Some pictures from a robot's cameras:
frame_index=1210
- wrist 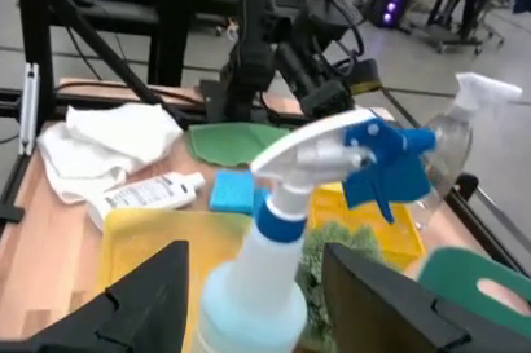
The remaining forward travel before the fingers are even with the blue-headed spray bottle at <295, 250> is 0.154 meters.
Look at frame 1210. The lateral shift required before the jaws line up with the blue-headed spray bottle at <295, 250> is 0.040 meters right.
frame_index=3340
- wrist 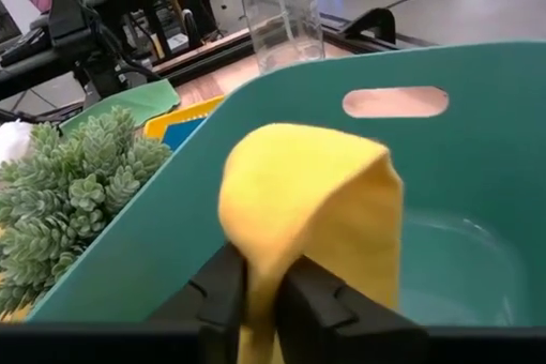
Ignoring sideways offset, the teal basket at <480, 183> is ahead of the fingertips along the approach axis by 0.104 meters.
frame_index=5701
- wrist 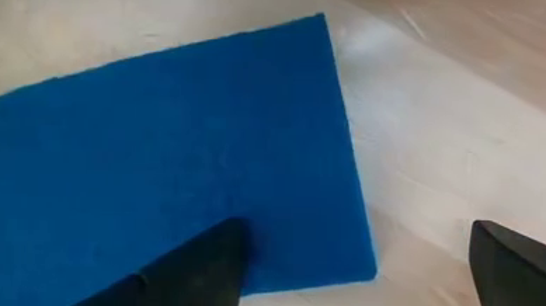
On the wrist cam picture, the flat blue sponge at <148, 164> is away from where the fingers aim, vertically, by 0.014 meters up.
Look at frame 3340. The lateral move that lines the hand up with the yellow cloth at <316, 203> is 0.012 meters right.
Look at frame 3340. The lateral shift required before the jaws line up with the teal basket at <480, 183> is 0.145 meters right.
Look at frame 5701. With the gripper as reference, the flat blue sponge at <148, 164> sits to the left.
